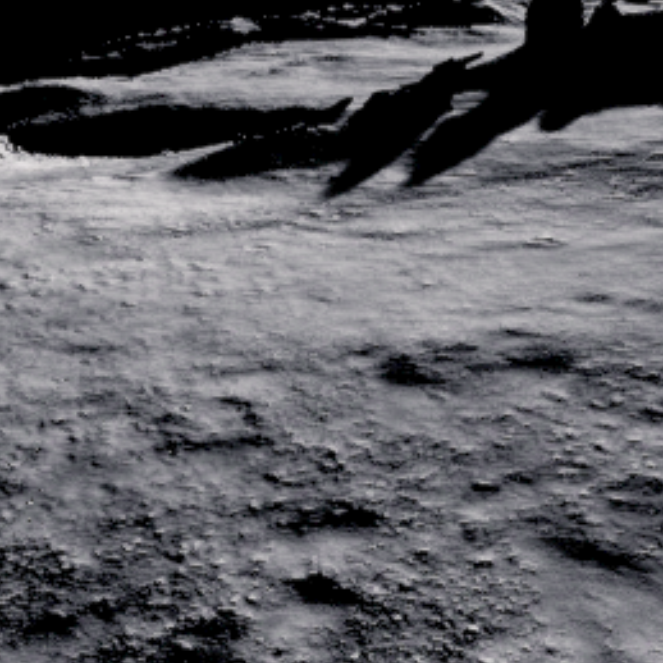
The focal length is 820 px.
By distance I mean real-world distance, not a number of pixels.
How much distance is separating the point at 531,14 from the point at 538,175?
27029 millimetres

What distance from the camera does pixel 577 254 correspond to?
15275 mm

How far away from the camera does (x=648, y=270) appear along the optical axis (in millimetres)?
13761

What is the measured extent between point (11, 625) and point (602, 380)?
22.9 feet

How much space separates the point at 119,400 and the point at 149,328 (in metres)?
2.86

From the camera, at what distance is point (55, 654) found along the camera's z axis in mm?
6945

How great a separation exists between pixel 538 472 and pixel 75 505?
491 cm

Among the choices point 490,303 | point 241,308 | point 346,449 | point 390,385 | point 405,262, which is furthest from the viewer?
point 405,262

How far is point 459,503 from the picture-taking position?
317 inches

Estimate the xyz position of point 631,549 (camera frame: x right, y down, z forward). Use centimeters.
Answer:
(264, 191, 699)

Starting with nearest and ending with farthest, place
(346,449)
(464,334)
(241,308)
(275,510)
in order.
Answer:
(275,510)
(346,449)
(464,334)
(241,308)

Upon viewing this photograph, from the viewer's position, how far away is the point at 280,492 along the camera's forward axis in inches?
342

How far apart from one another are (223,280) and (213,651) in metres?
10.5

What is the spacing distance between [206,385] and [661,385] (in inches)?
237

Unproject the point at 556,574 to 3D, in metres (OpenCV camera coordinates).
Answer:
(1.94, 2.08, 6.87)

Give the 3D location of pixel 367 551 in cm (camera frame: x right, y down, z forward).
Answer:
(36, 203, 756)

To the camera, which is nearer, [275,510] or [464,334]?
[275,510]

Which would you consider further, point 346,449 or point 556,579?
point 346,449

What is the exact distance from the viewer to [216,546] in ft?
26.1

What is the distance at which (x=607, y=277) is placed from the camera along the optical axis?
539 inches

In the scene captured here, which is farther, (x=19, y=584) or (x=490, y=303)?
(x=490, y=303)

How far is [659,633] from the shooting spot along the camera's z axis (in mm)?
6077

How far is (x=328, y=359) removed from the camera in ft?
38.8
